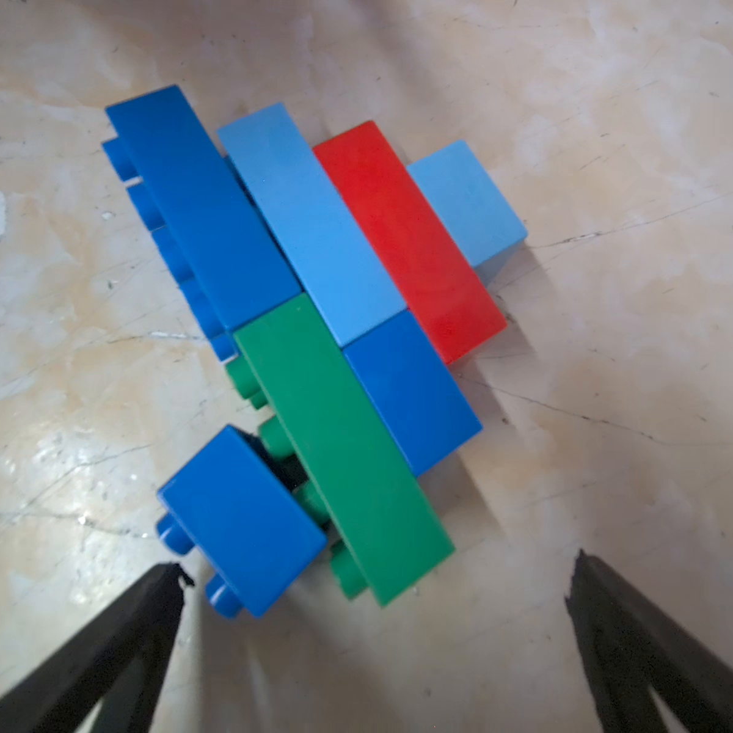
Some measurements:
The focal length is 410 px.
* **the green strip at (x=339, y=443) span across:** 20 millimeters
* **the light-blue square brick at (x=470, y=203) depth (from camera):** 112 millimeters
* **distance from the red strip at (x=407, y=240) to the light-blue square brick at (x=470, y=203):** 22 millimeters
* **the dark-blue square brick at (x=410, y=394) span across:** 19 millimeters
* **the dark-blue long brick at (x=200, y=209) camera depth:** 102 millimeters
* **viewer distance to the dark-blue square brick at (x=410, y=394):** 96 millimeters
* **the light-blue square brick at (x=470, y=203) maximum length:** 32 millimeters
